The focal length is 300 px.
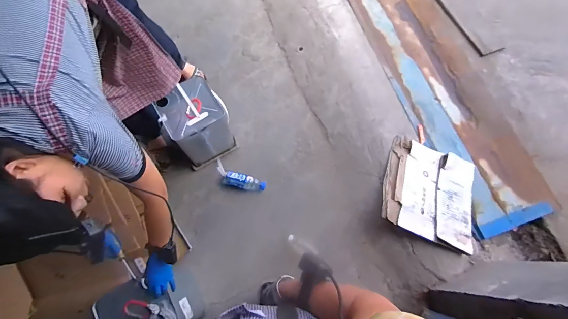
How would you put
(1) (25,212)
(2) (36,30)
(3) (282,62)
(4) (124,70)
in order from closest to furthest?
(1) (25,212) → (2) (36,30) → (4) (124,70) → (3) (282,62)

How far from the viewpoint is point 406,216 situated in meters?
1.312

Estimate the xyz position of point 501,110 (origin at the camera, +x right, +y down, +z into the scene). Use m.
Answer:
(1.134, -0.256, 1.565)

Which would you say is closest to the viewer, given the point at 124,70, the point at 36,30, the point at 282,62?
the point at 36,30

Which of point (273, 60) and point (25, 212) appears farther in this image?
point (273, 60)

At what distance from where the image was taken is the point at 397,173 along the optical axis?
1.408 metres

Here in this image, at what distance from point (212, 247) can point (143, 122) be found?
66.4cm

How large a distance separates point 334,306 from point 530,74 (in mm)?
2011

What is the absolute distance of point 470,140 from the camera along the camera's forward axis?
5.101 ft

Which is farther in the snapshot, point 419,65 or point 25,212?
point 419,65

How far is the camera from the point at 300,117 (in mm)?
1602

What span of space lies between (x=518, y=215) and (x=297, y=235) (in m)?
1.077

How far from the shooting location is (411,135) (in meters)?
1.535

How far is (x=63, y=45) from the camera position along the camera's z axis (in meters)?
0.639

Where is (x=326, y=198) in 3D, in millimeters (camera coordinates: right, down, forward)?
(207, 189, 1461)

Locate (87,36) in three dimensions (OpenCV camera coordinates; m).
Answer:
(-0.466, -0.292, 0.712)

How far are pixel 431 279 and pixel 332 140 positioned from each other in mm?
759

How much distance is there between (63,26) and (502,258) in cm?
178.8

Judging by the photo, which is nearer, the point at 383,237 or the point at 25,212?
the point at 25,212

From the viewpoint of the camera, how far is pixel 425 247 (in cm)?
130.3

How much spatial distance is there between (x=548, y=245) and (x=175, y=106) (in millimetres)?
1880

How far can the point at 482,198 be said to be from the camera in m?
1.462

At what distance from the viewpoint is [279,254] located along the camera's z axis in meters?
1.396
